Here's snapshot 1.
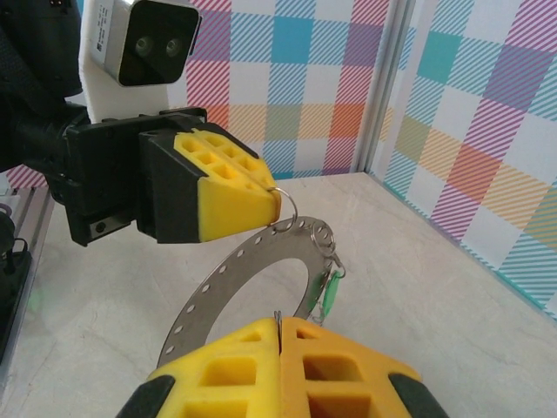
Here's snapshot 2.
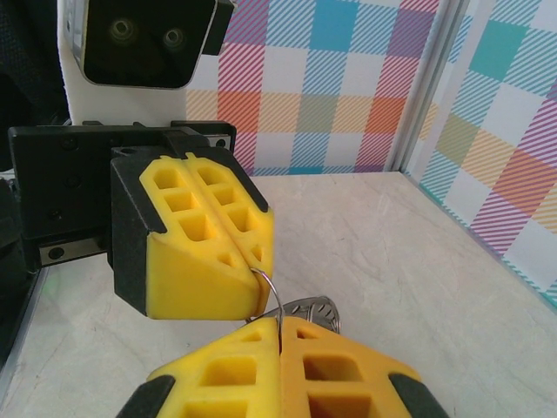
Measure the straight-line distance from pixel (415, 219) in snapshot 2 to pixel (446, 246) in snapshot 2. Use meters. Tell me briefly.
Straight line: 0.085 m.
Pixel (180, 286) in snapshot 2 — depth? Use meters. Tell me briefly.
Around 0.106 m.
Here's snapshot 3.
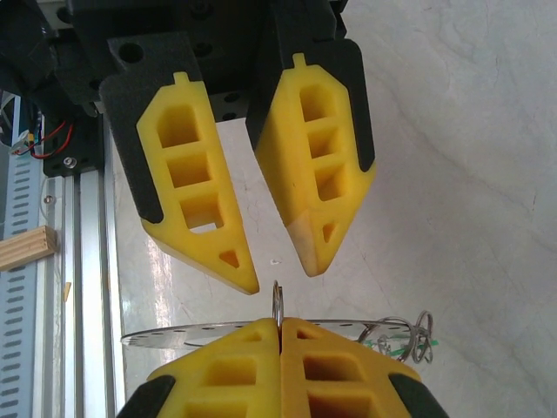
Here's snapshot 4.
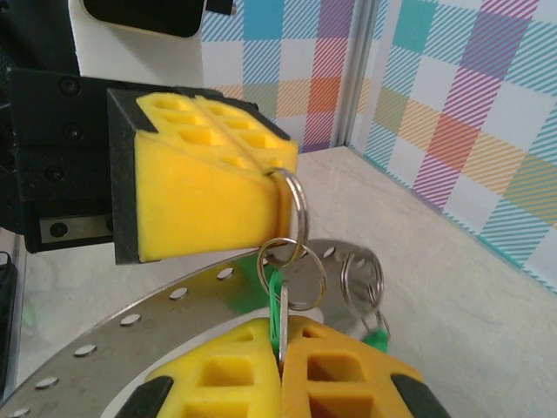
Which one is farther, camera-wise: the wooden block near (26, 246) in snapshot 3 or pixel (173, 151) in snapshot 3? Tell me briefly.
The wooden block near (26, 246) in snapshot 3, I'd say.
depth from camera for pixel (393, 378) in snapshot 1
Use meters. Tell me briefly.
Roughly 0.061 m from the viewpoint.
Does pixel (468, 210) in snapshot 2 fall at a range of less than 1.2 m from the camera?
Yes
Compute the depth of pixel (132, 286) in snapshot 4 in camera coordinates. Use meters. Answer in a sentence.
It's about 0.484 m away.
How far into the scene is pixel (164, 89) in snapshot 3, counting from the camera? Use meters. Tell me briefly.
Maybe 0.089 m.
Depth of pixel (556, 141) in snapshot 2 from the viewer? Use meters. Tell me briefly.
Close to 0.531 m.
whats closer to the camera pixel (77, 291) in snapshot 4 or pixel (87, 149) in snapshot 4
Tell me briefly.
Pixel (87, 149) in snapshot 4, I think.
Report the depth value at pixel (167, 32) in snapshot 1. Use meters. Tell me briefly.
Somewhere near 0.162 m.
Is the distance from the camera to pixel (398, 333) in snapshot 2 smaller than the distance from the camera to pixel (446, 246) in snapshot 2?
Yes
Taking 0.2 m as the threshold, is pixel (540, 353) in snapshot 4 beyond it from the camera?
Yes
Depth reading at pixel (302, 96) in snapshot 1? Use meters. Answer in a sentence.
I'd say 0.781 m.
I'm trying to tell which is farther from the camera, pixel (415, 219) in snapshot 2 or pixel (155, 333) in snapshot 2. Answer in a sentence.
I think pixel (415, 219) in snapshot 2.
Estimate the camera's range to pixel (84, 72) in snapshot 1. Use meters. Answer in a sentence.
I'd say 0.163 m.
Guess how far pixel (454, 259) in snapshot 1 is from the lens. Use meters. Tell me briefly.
Looks like 0.616 m.
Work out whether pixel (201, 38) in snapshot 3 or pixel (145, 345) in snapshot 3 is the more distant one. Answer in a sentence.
Pixel (145, 345) in snapshot 3 is farther.
